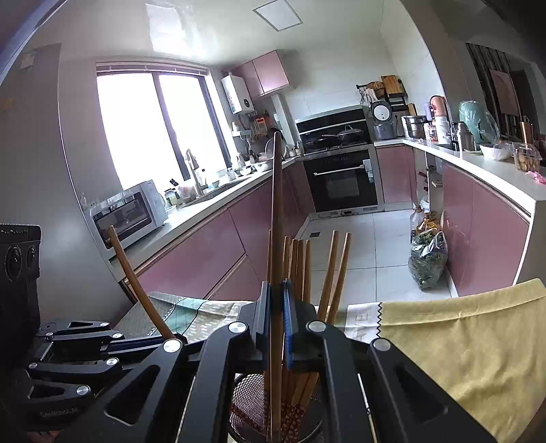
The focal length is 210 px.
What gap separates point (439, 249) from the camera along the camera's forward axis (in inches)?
36.95

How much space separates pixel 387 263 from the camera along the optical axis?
1428 millimetres

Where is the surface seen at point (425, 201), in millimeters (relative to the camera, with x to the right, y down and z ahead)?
(1303, -298, 1447)

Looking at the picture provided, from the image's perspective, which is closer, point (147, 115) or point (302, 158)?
point (147, 115)

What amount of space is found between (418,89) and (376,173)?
1.101m

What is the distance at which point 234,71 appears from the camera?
2193 mm

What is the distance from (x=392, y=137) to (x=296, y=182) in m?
1.262

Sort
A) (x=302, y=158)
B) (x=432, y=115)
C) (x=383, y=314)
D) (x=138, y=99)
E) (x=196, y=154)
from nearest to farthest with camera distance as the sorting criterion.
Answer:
(x=383, y=314)
(x=432, y=115)
(x=138, y=99)
(x=196, y=154)
(x=302, y=158)

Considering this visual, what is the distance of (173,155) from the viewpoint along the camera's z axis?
1.651m

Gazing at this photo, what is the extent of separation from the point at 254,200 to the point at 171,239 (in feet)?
2.585

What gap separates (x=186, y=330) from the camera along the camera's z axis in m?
0.366

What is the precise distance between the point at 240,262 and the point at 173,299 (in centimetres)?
79.6

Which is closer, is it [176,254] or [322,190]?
[176,254]

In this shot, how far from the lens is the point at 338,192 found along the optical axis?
2.314 meters

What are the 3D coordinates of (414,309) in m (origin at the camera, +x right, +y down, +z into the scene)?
(0.206, 0.108, 0.244)

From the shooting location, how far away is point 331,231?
7.179ft

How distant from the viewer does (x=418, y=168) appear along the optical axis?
149.1cm
